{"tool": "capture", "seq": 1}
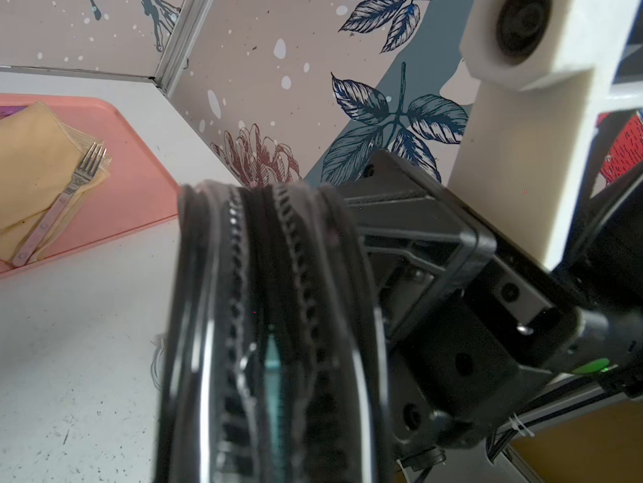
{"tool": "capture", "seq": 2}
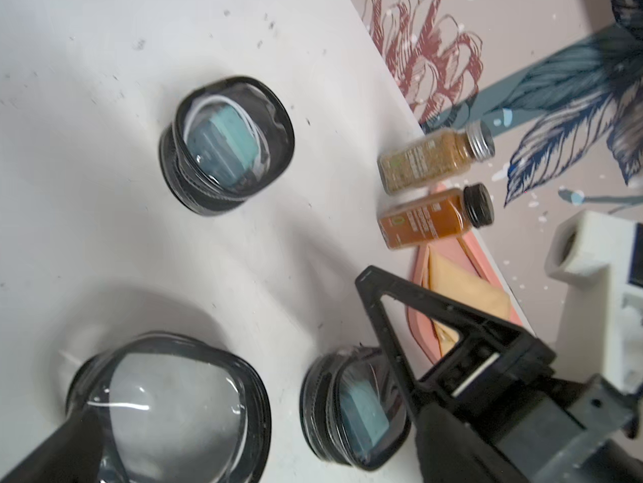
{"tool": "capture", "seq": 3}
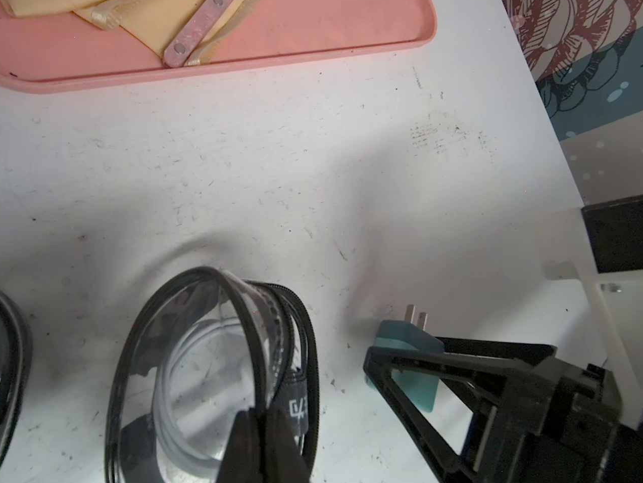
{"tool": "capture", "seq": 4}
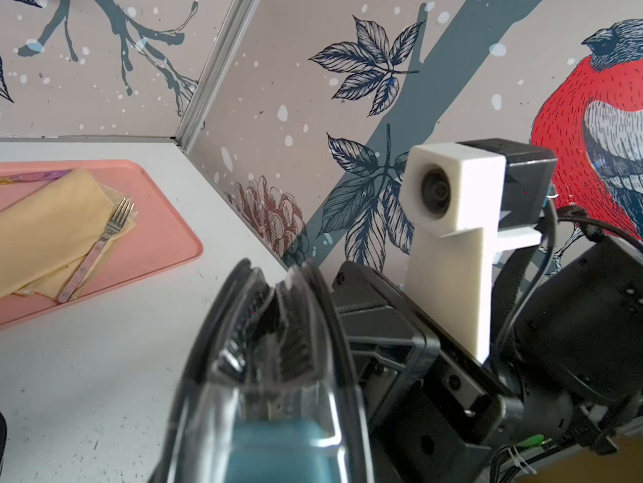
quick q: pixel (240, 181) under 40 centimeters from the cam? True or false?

false

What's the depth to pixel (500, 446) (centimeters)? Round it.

15 centimeters

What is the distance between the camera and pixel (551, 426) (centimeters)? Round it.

22 centimeters

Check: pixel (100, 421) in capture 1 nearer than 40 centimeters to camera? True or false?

true

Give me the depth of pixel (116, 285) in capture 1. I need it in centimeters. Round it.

38 centimeters

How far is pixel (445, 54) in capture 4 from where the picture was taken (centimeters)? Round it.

64 centimeters

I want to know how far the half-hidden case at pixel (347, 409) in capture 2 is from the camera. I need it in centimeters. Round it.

27 centimeters

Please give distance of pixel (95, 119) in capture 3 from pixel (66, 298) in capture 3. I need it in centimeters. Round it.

9 centimeters

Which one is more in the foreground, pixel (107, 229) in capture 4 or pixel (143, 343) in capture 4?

pixel (143, 343) in capture 4

